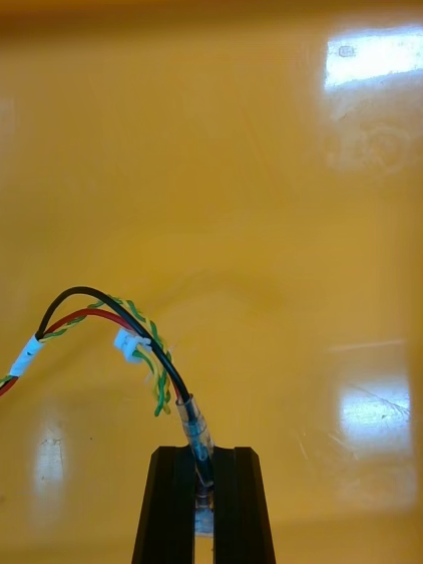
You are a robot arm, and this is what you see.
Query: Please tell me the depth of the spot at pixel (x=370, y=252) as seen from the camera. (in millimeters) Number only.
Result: 160
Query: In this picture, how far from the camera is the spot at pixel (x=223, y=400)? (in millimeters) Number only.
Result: 176
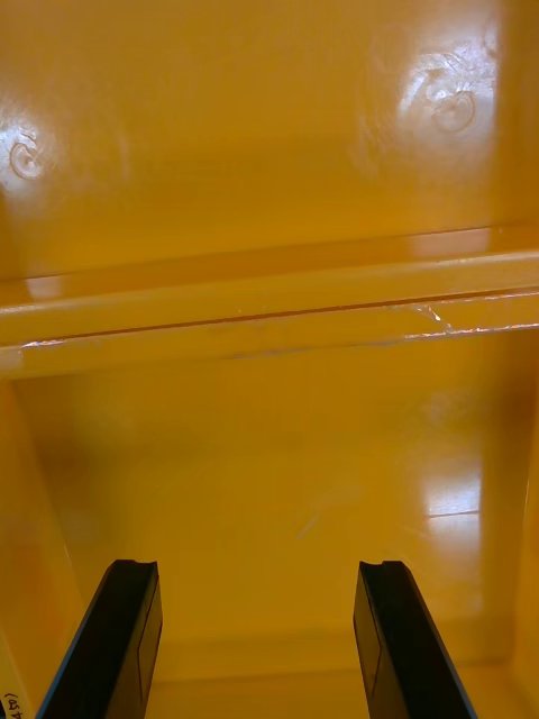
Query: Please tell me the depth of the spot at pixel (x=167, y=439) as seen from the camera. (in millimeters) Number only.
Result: 267
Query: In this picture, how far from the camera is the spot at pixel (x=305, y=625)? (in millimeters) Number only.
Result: 314
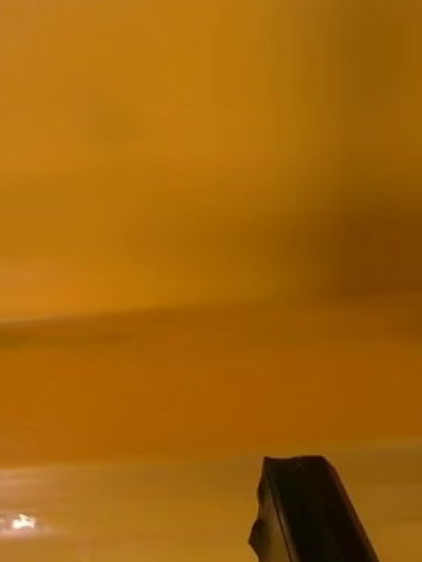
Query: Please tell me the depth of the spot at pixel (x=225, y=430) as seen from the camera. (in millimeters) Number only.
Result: 182
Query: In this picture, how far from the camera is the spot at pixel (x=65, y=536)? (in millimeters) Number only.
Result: 183
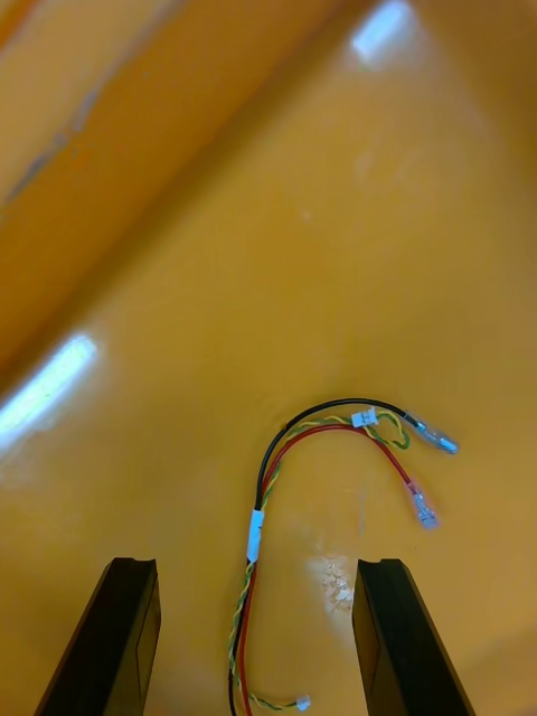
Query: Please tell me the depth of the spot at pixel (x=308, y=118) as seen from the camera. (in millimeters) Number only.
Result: 136
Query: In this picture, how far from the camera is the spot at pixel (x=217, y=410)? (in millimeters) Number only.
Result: 164
